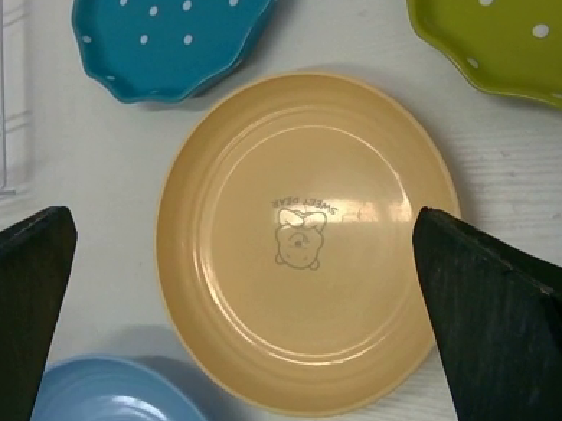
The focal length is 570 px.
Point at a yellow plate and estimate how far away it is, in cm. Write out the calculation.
Pixel: (297, 189)
Opposite edges: (270, 408), (334, 77)
Apparent size = √((334 − 270)² + (408 − 77)²) = 337 px
Real size ≈ 19.7 cm
Distance = focal length × real size ÷ apparent size = 570 × 19.7 ÷ 337 = 33.3 cm
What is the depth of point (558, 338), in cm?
7.9
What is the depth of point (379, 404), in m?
0.314
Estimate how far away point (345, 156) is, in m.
0.344
